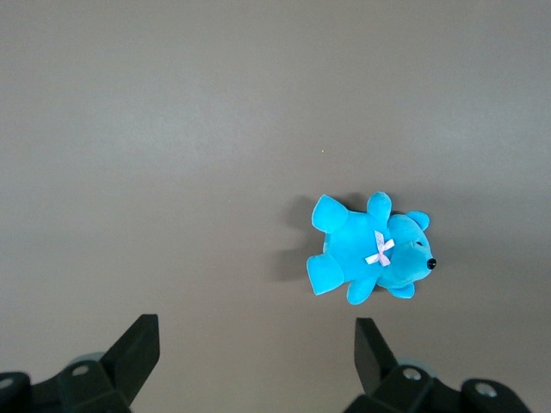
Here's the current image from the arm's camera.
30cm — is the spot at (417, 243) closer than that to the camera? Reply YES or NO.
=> NO
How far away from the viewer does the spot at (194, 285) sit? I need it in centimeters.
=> 57.2
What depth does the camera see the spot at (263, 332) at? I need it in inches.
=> 22.9
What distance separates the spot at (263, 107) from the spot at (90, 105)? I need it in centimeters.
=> 27.5
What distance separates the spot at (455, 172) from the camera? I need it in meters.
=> 0.521
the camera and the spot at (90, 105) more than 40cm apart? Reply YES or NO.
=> YES
